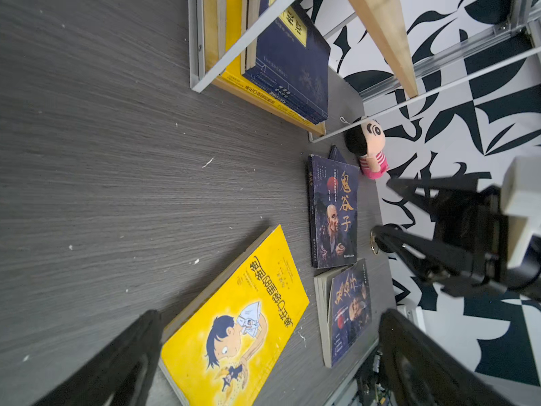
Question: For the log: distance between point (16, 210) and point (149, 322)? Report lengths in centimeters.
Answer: 16.9

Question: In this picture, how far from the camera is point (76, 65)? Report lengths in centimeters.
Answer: 20.6

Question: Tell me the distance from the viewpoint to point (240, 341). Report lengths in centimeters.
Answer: 28.3

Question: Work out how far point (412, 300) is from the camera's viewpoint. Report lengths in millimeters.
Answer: 788

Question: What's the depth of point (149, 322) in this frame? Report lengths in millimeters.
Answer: 88

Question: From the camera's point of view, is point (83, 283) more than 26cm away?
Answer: no

